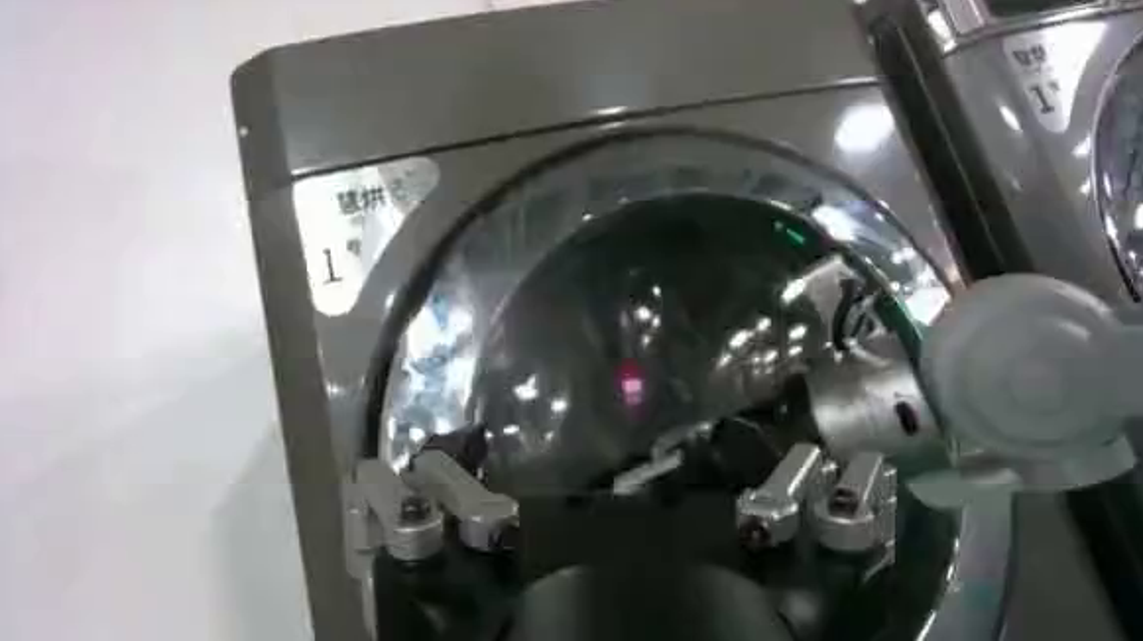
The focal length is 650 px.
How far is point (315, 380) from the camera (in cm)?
47.4
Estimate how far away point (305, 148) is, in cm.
51.7
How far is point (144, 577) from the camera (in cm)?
92.2
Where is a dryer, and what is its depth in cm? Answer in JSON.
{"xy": [563, 187], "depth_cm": 54.1}
